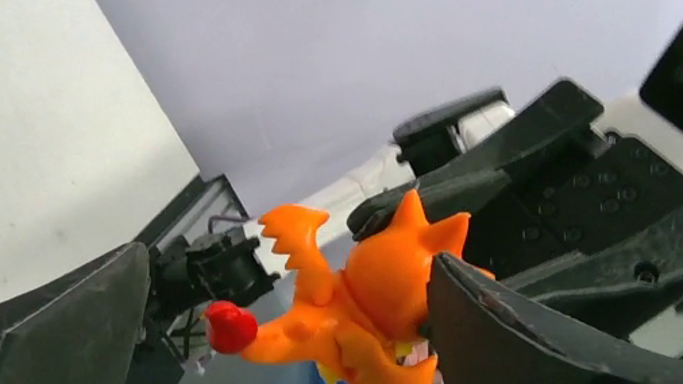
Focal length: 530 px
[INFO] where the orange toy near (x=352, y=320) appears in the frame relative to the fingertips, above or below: Below
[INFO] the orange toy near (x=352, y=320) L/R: Right
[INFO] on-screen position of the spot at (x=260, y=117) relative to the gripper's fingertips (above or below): Above
